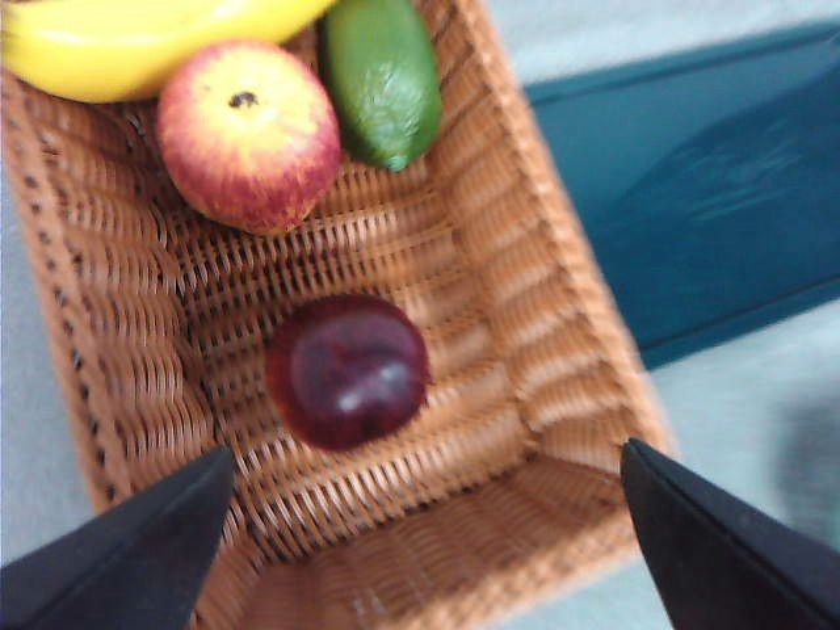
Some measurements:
(1) How far left or right of the fingertips is the dark maroon plum?
Solution: left by 3.0 centimetres
(2) Please report the up or down distance, in the wrist camera image, between the gripper's pointing line and the red-yellow apple.
Solution: up by 5.7 centimetres
(3) I need to point straight at the banana. How much left/right, how much up/down?
Solution: left by 11.2 centimetres, up by 8.9 centimetres
(4) How far is the wicker basket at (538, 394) beyond where the jaws currently end, along the gripper axis?
Solution: 13.0 centimetres
(5) Relative to my fingertips, how far to the side is the green fruit?
Solution: left by 2.0 centimetres
(6) To get my fingers lined up with the red-yellow apple, which way and how far do I move sideways?
Solution: left by 6.5 centimetres
